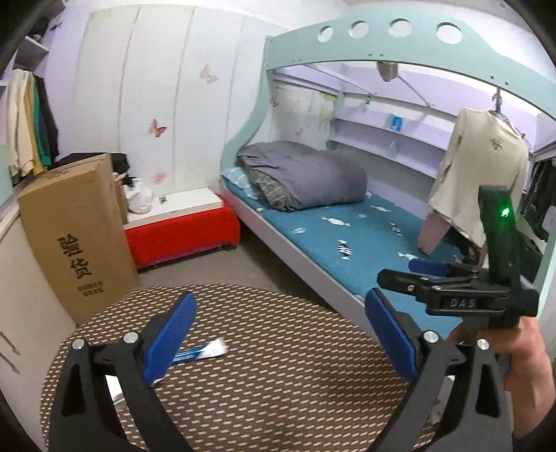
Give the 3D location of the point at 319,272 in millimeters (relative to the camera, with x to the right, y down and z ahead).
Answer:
(174, 177, 919)

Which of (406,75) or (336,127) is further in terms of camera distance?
(336,127)

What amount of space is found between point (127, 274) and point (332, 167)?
54.90 inches

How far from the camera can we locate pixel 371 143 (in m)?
1.693

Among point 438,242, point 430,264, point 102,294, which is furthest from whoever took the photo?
point 438,242

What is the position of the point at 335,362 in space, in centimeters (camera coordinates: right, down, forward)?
(7.9, 18.4, 25.4)

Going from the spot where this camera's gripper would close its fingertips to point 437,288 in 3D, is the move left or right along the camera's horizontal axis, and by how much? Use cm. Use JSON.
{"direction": "right", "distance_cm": 11.5}

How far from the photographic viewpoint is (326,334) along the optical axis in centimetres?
29.6

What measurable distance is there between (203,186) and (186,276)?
2.304 feet

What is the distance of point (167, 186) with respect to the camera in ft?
4.541

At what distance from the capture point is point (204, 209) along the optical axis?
4.380 ft

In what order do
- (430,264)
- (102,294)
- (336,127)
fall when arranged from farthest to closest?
(336,127) > (102,294) > (430,264)

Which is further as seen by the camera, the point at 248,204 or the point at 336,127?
the point at 336,127

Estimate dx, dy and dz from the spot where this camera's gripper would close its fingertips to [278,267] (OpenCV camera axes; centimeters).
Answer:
(-1.0, 21.2, 134.8)

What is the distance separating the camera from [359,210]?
1.474 meters

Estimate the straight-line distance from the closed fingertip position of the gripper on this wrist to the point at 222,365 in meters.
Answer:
0.189

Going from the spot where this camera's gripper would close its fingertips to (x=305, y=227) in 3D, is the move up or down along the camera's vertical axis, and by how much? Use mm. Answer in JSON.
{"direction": "up", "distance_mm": 58}

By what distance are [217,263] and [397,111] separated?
6.296ft

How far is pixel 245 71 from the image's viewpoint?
1252 millimetres

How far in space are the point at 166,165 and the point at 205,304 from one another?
4.398ft

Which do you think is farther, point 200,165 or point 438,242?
point 200,165

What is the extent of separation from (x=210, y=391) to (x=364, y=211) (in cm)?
148.2

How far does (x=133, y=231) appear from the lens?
1036 millimetres

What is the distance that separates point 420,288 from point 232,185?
59.68 inches

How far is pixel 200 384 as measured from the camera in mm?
204

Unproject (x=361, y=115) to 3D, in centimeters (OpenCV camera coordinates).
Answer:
(78.2, -110.6, 170.4)

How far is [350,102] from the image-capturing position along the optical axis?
5.772 ft
